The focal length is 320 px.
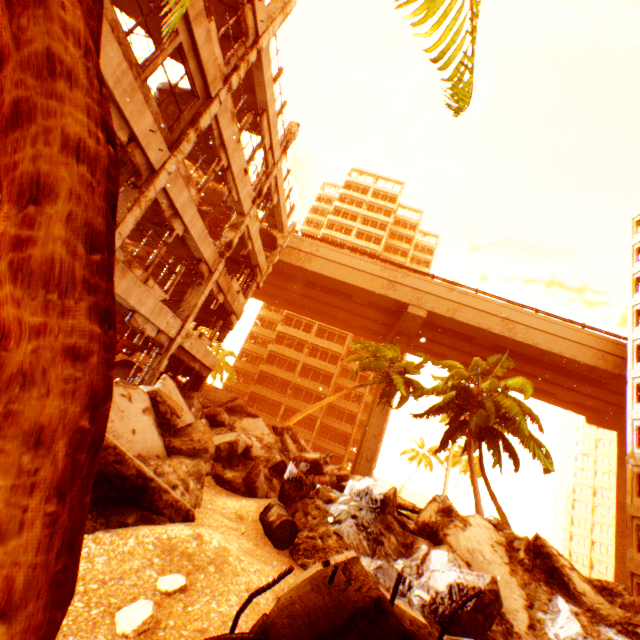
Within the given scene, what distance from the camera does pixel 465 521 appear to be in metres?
7.74

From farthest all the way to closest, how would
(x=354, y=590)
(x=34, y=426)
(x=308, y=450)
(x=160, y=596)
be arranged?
(x=308, y=450), (x=160, y=596), (x=354, y=590), (x=34, y=426)

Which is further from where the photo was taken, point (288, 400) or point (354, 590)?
point (288, 400)

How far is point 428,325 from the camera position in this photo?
31.2 m

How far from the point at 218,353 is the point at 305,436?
14862mm

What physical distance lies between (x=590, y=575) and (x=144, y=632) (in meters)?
83.4

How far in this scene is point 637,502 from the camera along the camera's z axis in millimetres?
19516

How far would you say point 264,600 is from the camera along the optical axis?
334 centimetres

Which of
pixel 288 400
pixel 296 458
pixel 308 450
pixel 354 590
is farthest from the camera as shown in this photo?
pixel 288 400

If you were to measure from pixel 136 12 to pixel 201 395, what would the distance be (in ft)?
39.6

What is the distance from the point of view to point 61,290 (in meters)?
0.91

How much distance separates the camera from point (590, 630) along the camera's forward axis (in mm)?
5516

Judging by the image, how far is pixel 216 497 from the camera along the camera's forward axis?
7629 millimetres

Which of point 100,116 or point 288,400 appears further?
point 288,400

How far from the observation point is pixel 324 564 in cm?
226

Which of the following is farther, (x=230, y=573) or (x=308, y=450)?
(x=308, y=450)

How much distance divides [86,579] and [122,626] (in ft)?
2.53

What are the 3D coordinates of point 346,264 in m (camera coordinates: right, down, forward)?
(2.41, -5.04, 29.05)

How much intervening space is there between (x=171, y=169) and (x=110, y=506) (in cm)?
787

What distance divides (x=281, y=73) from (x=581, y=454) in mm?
86318

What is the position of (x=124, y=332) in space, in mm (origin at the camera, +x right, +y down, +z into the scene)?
(-9870, 631, 16156)

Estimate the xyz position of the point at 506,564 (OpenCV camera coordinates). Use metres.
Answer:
(3.95, 5.18, 6.78)

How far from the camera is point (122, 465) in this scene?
12.7 ft
